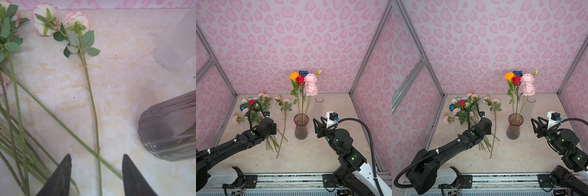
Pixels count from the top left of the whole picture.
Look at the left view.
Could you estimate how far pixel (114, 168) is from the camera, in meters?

0.212 m

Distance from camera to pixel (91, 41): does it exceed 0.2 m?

Yes

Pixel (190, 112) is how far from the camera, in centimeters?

14.0 cm

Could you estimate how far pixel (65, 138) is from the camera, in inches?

8.7 in

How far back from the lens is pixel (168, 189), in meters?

0.210 m

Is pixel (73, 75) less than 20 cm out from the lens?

No

